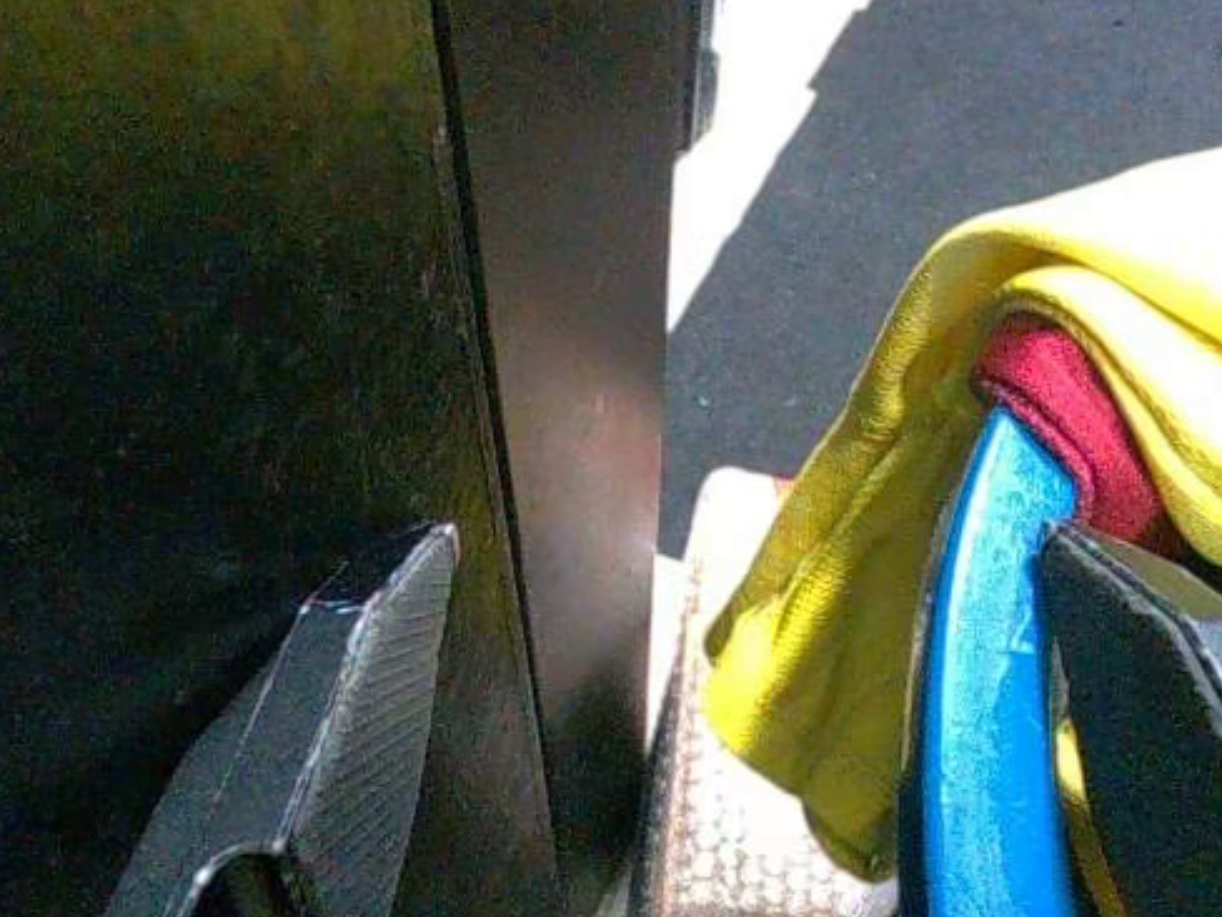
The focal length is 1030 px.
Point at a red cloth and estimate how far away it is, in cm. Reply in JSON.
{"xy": [1037, 372], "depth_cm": 12.4}
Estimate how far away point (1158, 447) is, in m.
0.12
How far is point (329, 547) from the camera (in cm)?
11.2
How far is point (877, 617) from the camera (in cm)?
16.9
